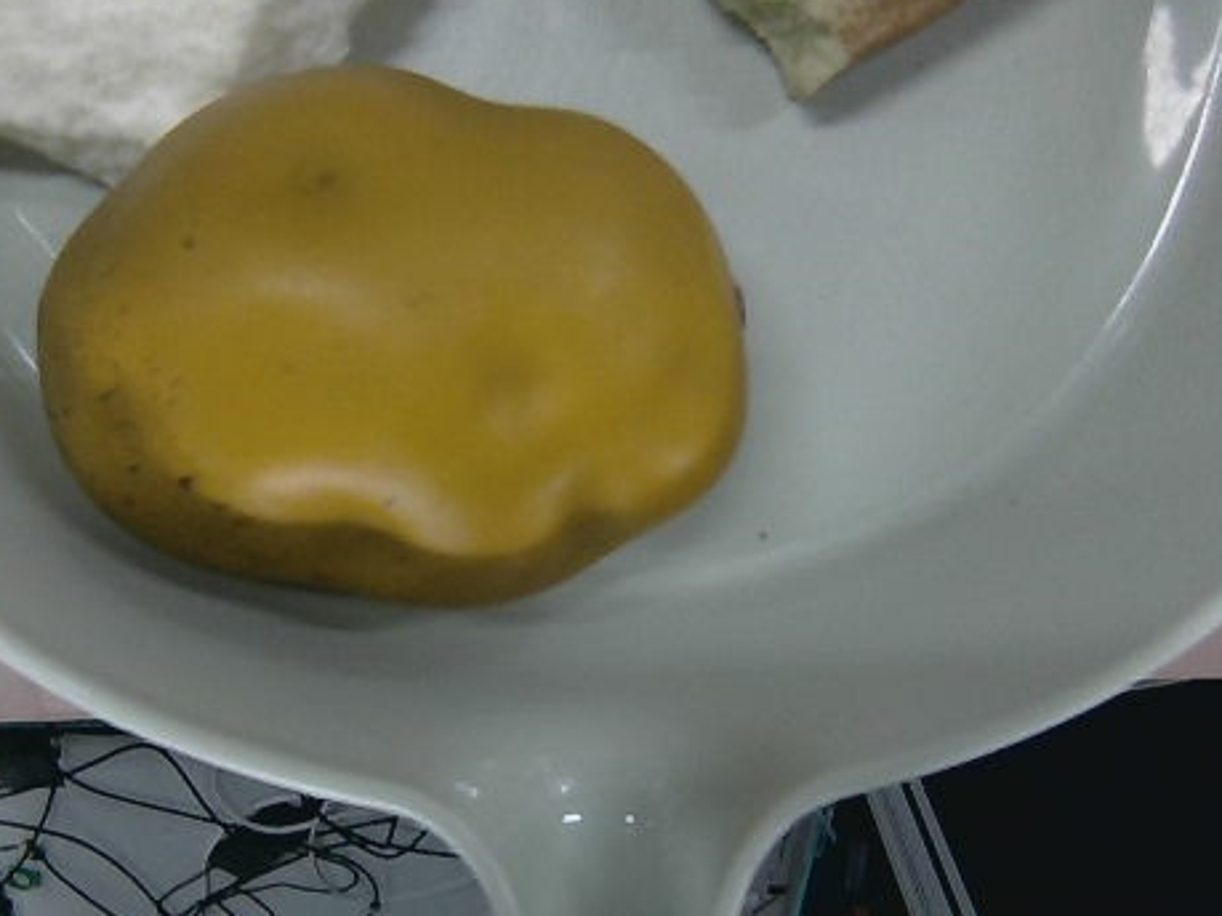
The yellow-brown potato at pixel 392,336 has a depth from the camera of 143 millimetres.
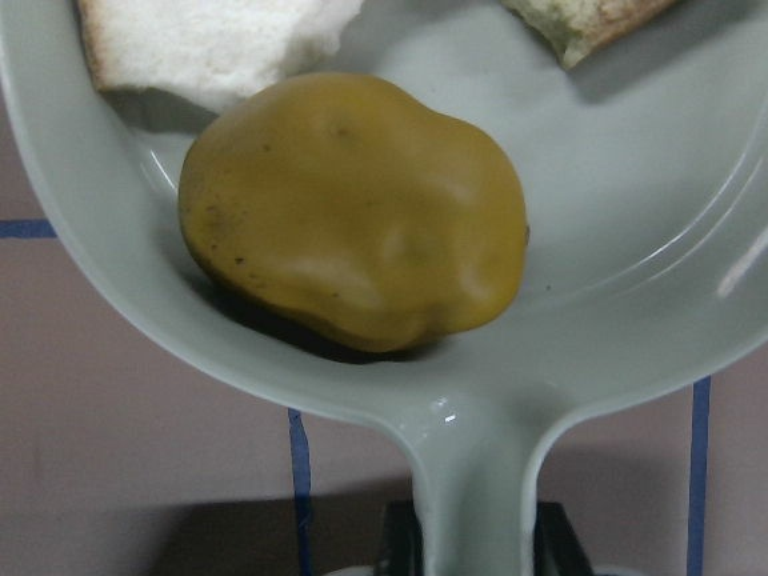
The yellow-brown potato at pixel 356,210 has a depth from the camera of 142 millimetres.
